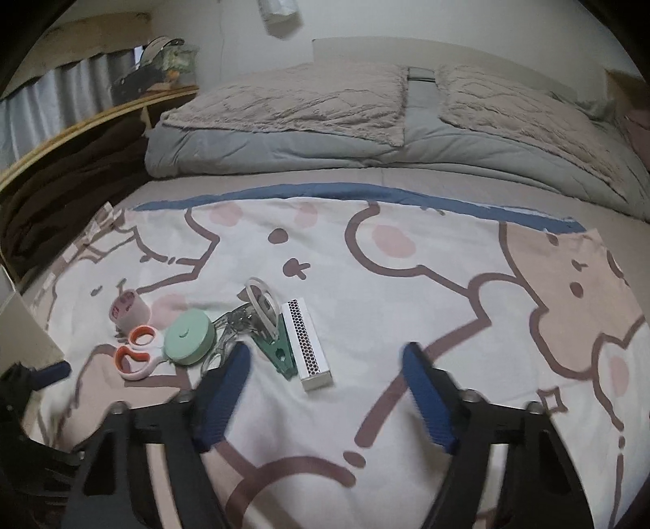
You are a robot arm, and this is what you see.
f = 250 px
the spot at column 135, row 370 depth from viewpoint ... 17 centimetres.
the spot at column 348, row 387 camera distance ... 15 centimetres.
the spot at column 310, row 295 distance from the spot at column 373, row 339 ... 7 centimetres.
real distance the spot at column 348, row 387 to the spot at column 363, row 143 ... 51 centimetres.
